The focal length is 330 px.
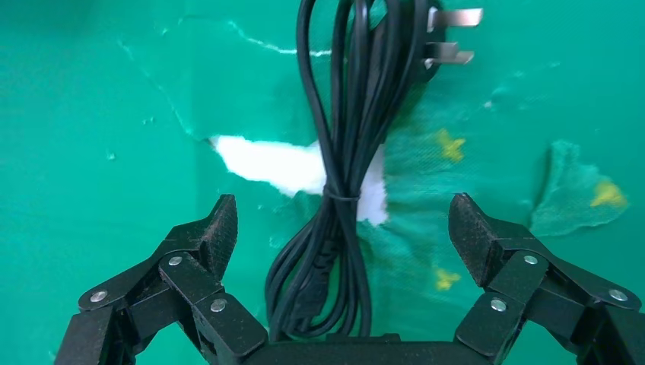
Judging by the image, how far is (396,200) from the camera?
0.185 m

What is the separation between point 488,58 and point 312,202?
11.9cm

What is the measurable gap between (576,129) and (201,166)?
209 millimetres

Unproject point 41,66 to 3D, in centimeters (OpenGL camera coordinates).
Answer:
(-20.5, 8.8, -23.9)

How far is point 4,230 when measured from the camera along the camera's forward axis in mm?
274

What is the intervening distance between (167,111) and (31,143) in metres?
0.129

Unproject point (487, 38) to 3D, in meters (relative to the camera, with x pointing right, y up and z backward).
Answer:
(0.080, 0.072, -0.160)

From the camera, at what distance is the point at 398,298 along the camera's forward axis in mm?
194

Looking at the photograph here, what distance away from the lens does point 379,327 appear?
0.655 feet

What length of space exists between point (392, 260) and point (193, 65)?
6.71 inches

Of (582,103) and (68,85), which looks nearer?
(582,103)

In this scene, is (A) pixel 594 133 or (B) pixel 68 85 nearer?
(A) pixel 594 133

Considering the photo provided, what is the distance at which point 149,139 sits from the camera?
0.733 ft

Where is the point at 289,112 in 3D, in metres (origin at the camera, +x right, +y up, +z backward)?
(-0.020, 0.043, -0.193)

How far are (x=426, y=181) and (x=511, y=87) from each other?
6.1cm

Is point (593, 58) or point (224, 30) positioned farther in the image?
point (224, 30)

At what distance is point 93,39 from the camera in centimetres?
22.4

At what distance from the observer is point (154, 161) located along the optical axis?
22.5 cm

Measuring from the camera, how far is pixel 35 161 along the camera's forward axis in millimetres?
254

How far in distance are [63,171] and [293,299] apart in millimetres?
205

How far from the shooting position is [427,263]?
18.6cm
